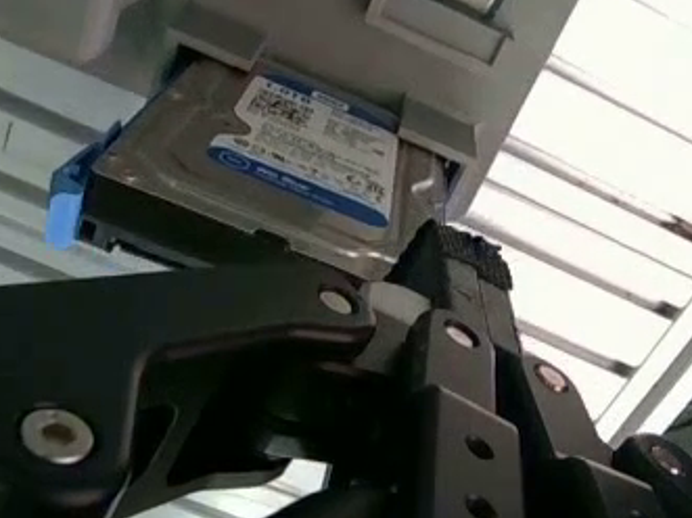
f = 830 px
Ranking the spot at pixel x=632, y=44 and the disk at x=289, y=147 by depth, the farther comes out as the spot at pixel x=632, y=44.
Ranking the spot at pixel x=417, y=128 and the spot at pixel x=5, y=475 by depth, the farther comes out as the spot at pixel x=417, y=128.
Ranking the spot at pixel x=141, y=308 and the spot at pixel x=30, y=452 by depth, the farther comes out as the spot at pixel x=141, y=308.
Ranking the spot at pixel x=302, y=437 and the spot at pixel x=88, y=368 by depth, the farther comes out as the spot at pixel x=302, y=437.
